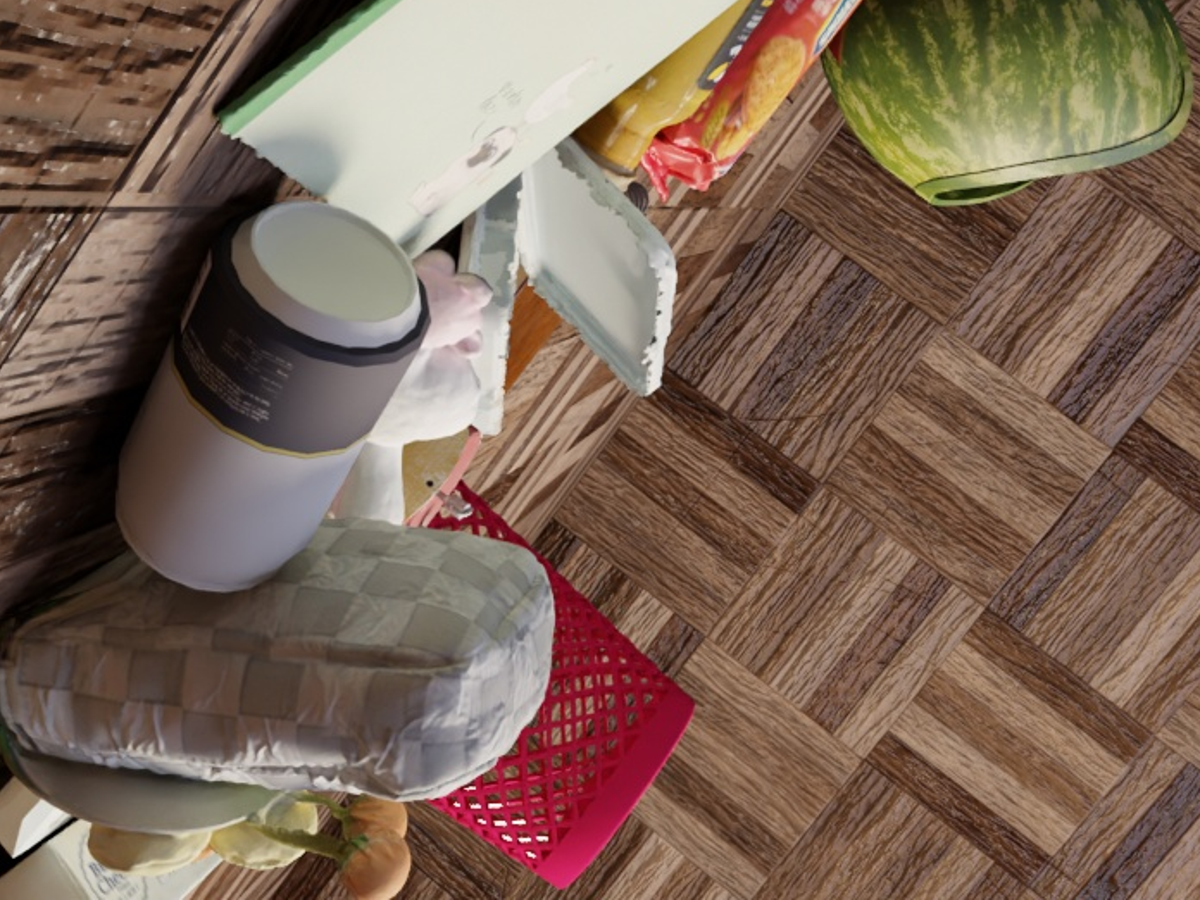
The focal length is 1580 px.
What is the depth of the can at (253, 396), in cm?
47.1
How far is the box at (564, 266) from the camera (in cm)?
67.5
